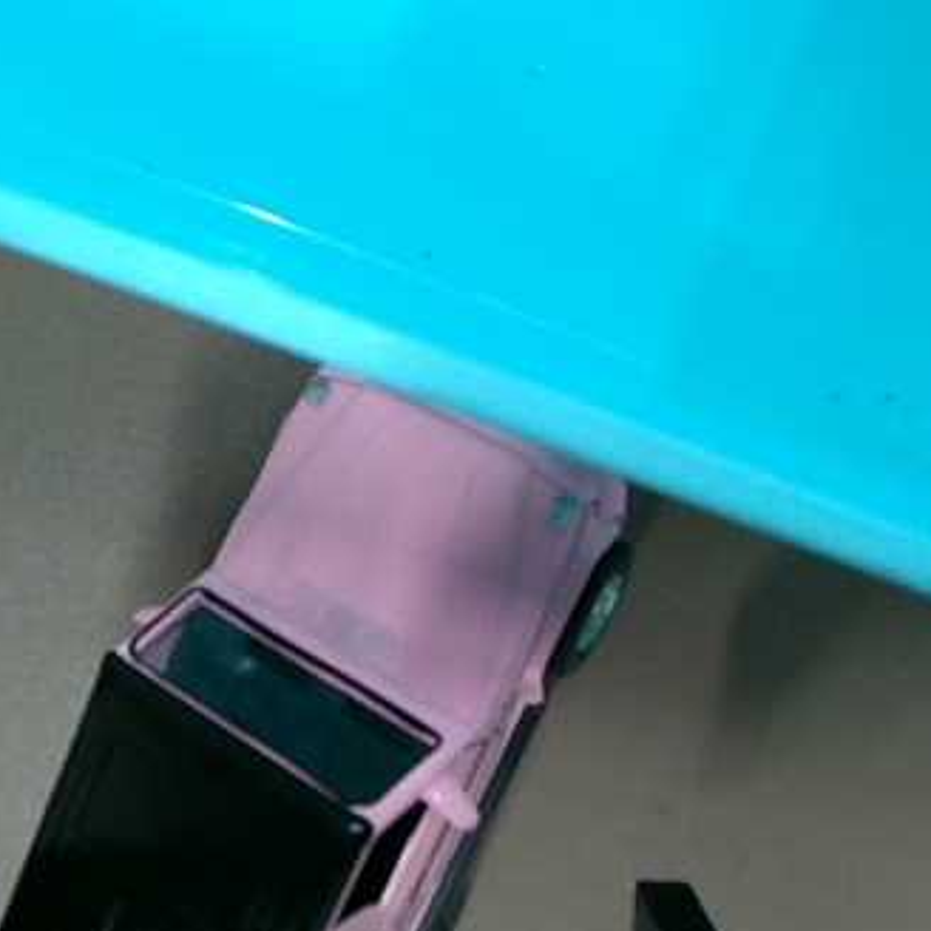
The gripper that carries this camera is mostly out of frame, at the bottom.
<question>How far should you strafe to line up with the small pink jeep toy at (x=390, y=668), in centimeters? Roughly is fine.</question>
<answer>1 cm right, approximately.</answer>
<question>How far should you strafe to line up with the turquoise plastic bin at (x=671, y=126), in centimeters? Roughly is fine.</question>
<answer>5 cm right, approximately.</answer>
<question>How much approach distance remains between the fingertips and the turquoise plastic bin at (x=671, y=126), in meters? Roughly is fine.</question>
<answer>0.02 m along the approach axis.</answer>
